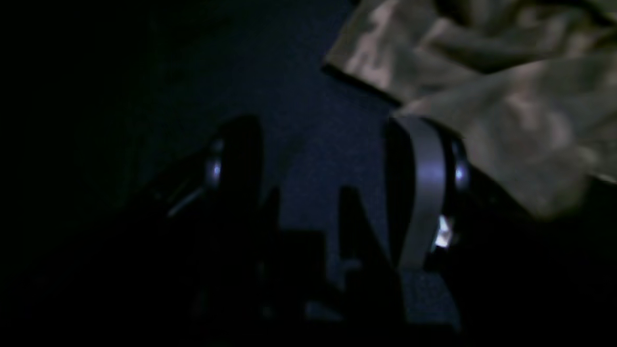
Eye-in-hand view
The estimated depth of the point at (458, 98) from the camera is 0.208 m.
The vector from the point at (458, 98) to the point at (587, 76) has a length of 0.075 m.
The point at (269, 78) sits 0.289 m from the camera.
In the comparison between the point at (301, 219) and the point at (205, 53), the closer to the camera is the point at (301, 219).
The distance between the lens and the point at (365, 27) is 0.259 m.
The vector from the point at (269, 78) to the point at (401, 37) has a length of 0.107 m.
